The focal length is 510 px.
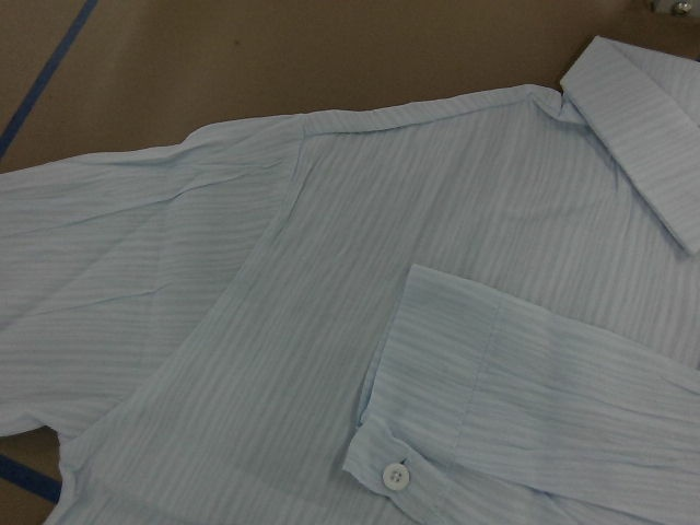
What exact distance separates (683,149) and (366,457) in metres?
0.238

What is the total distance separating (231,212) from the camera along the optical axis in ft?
0.973

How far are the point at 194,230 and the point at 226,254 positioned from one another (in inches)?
1.04

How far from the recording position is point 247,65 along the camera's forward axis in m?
0.332

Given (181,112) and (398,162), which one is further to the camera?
(181,112)

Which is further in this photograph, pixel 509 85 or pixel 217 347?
pixel 509 85

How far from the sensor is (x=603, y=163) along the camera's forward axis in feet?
0.932

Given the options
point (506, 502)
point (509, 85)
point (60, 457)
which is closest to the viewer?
point (506, 502)

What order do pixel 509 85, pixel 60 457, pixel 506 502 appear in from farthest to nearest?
pixel 509 85
pixel 60 457
pixel 506 502

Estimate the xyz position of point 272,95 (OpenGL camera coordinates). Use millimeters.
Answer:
(-50, 106, -323)

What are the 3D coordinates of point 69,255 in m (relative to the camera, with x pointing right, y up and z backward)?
(-0.167, 0.003, -0.298)

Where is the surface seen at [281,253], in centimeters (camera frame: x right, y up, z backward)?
(-3.9, 0.4, -28.5)

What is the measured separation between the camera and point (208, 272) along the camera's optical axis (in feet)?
0.936

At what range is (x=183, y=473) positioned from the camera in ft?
0.812

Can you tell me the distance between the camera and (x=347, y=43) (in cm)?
33.0

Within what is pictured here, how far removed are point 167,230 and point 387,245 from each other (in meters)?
0.129

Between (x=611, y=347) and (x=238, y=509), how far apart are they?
0.644ft

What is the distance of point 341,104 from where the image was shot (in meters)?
0.315

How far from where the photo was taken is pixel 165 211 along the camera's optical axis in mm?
302

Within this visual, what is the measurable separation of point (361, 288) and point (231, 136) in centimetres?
12.9

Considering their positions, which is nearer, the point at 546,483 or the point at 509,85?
the point at 546,483

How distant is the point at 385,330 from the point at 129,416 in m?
0.139

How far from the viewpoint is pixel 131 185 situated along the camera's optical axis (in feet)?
1.016
